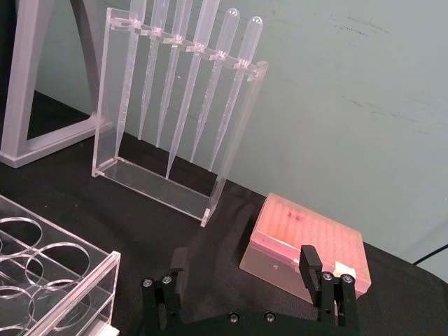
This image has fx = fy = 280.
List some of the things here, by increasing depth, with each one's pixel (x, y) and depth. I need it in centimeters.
plastic transfer pipette: [253, 32]; 23.8 cm
plastic transfer pipette: [211, 11]; 24.5 cm
plastic transfer pipette: [225, 41]; 25.5 cm
plastic transfer pipette: [176, 35]; 26.0 cm
plastic transfer pipette: [137, 10]; 26.5 cm
pink pipette tip box: [271, 254]; 27.4 cm
plastic transfer pipette: [148, 83]; 29.3 cm
clear acrylic pipette stand: [118, 99]; 30.9 cm

